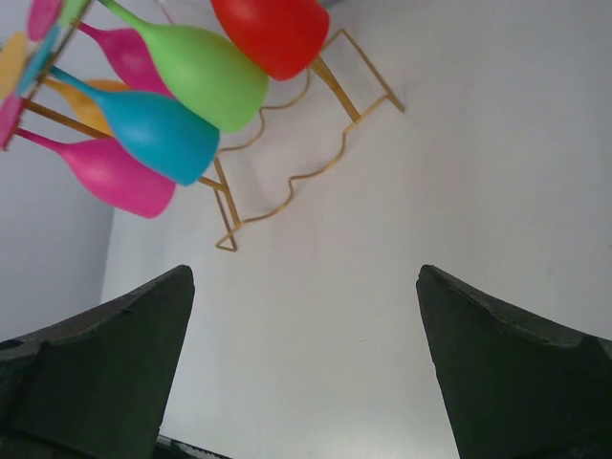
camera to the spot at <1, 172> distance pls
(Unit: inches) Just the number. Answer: 30.1
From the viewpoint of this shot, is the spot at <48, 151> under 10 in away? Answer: no
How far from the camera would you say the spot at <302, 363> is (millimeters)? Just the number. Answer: 505
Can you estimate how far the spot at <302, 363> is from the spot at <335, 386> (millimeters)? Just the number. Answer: 56
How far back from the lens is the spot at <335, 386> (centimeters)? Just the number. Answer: 47.1
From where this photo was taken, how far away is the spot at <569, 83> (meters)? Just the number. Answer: 0.391
